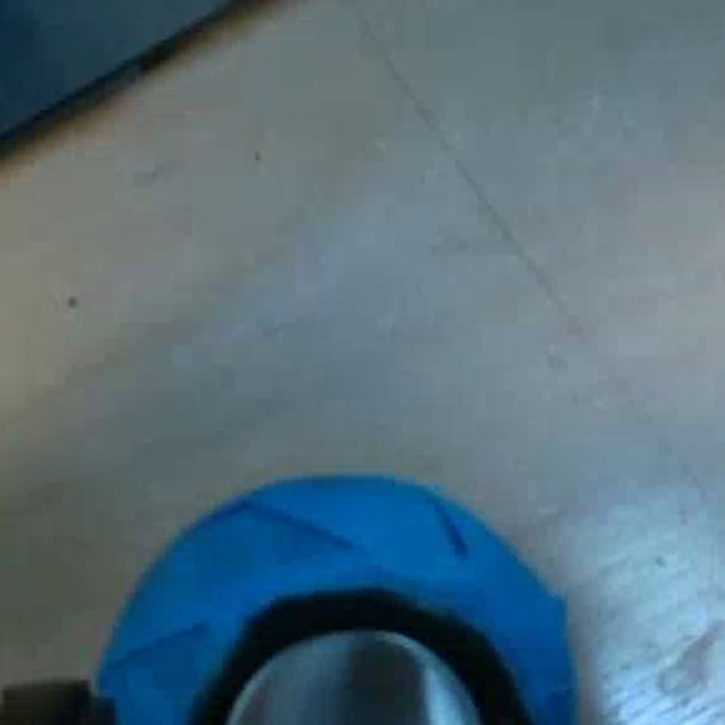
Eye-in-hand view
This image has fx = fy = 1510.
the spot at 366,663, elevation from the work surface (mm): 69
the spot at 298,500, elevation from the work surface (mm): 17
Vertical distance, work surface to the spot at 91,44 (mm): 23
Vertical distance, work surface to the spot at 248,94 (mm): 0
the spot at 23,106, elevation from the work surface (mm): 21
